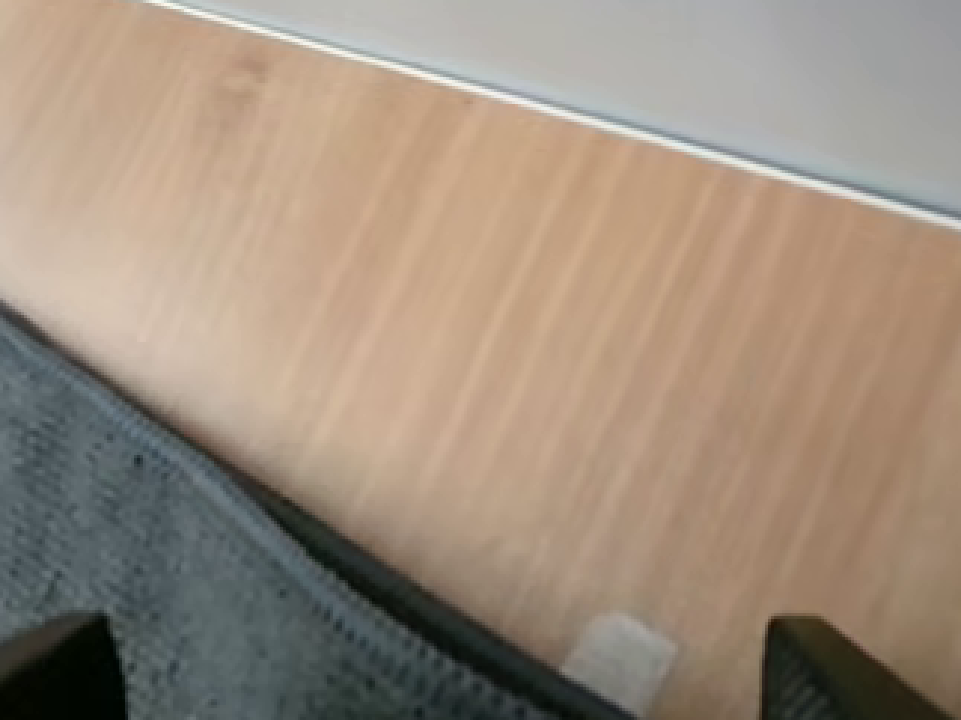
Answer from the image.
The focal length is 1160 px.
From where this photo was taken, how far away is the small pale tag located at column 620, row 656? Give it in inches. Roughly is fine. Around 5 inches.
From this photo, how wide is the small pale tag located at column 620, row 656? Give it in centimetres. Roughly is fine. Around 1 centimetre.
